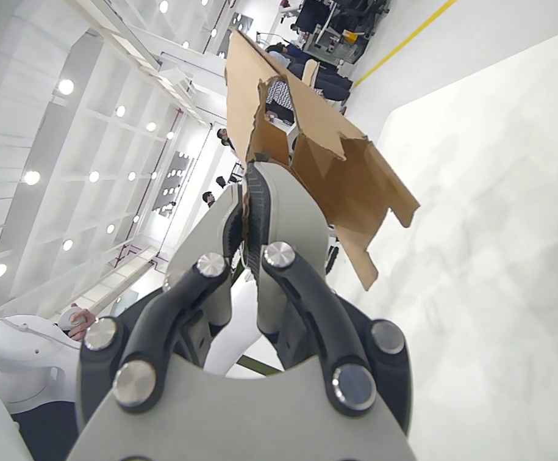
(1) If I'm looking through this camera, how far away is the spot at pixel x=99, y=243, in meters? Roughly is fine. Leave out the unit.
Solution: 5.68
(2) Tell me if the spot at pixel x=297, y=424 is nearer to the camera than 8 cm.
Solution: yes
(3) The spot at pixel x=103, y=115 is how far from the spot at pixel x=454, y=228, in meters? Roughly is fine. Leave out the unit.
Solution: 5.42
